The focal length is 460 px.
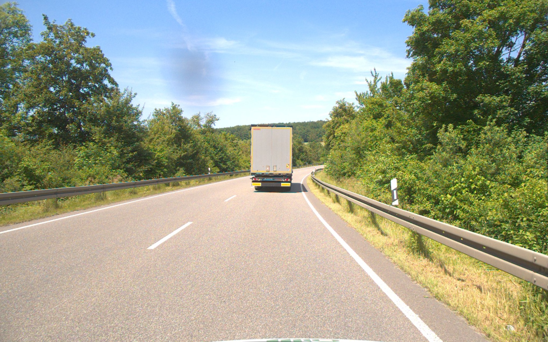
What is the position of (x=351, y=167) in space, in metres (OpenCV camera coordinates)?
(5.50, -0.04, 34.83)

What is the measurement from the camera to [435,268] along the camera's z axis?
7.00 m

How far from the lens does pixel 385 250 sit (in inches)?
339

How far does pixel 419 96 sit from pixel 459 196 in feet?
15.9

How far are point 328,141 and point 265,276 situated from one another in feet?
221

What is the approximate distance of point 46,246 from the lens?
8756mm

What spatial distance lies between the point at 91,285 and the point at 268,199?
52.5 ft

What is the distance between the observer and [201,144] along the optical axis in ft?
163

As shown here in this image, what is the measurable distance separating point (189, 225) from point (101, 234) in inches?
94.4

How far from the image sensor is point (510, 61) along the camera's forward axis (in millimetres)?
18631

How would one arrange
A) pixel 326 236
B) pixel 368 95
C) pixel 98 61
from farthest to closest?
pixel 368 95, pixel 98 61, pixel 326 236

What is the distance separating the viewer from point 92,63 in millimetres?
31689

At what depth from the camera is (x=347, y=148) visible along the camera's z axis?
3580cm

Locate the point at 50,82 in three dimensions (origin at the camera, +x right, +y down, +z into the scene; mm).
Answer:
(-16334, -5854, 33070)

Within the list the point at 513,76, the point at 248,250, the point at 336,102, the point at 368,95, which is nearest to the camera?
the point at 248,250

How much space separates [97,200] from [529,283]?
57.0ft

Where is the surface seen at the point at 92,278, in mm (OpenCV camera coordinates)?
(-2531, 1430, 6275)

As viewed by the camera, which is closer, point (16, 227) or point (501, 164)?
point (16, 227)

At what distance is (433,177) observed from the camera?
15262mm

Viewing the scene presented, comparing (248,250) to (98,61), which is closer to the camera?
(248,250)

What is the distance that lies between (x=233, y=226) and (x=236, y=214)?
309 cm

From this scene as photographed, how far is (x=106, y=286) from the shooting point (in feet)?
19.6

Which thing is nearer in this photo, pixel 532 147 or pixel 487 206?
pixel 487 206
